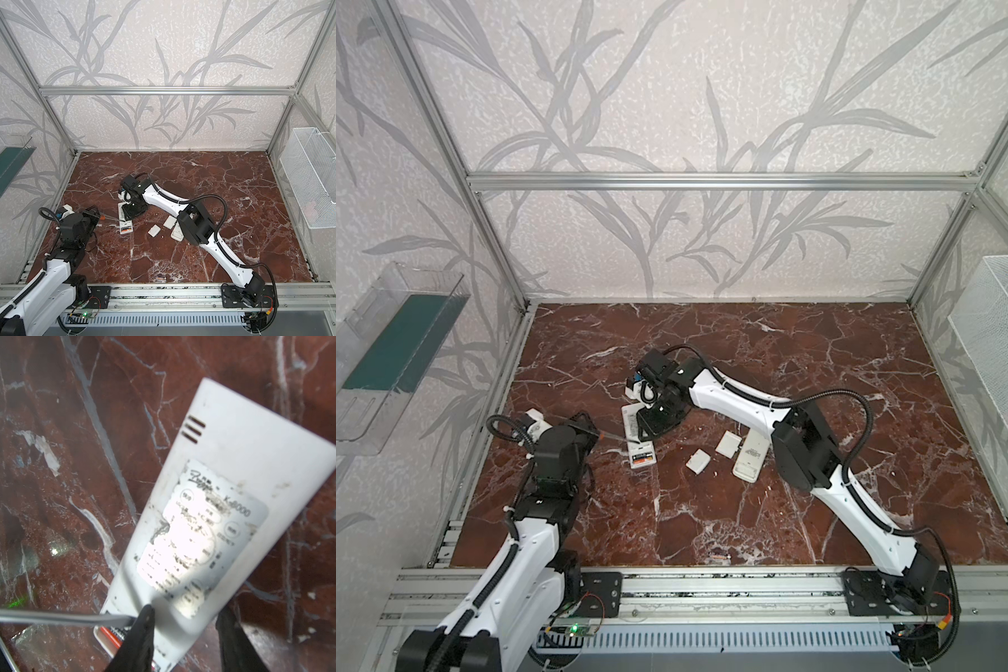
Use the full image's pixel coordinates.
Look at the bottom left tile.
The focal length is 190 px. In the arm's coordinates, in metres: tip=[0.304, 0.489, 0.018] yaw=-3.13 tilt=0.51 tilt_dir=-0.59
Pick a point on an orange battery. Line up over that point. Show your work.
Orange battery: pixel (110, 635)
Going straight down, the gripper lands at: (181, 613)
Gap right in the picture ≈ -0.046 m
Gap up in the picture ≈ -0.026 m
Picture right, in the arm's axes = (cos(yaw), sin(yaw)) = (cos(-3.13), sin(-3.13)) = (-1.000, -0.012)
Picture up, in the arm's axes = (-sin(yaw), cos(yaw)) = (0.012, -1.000)
Move = gap right × picture right + gap up × picture up = -0.046 × (-1.000, -0.012) + (-0.026) × (0.012, -1.000) = (0.046, 0.027) m
Target = tip + move = (0.304, 0.489) + (0.046, 0.027) = (0.350, 0.516) m
Distance to move = √(0.046² + 0.027²) = 0.053 m
Lined up already (within 0.02 m)? 0.053 ≥ 0.02, so no
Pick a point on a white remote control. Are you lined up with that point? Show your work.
White remote control: pixel (227, 499)
Going straight down, the gripper lands at: (181, 613)
Gap right in the picture ≈ 0.021 m
Gap up in the picture ≈ 0.057 m
Picture right, in the arm's axes = (cos(yaw), sin(yaw)) = (cos(-3.13), sin(-3.13)) = (-1.000, -0.012)
Picture up, in the arm's axes = (-sin(yaw), cos(yaw)) = (0.012, -1.000)
Move = gap right × picture right + gap up × picture up = 0.021 × (-1.000, -0.012) + 0.057 × (0.012, -1.000) = (-0.020, -0.057) m
Target = tip + move = (0.304, 0.489) + (-0.020, -0.057) = (0.284, 0.432) m
Distance to move = √((-0.020)² + (-0.057)²) = 0.060 m
Lined up (within 0.02 m)? 0.060 ≥ 0.02, so no
